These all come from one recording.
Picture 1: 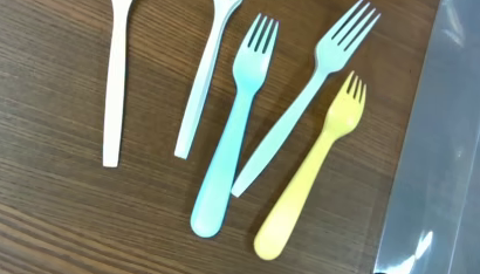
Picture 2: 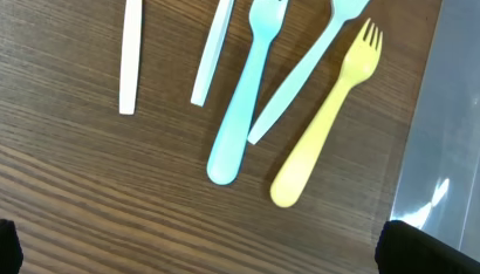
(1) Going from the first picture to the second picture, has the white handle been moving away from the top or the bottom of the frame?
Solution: the bottom
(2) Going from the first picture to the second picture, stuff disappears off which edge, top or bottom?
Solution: top
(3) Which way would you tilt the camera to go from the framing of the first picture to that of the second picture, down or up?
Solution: down
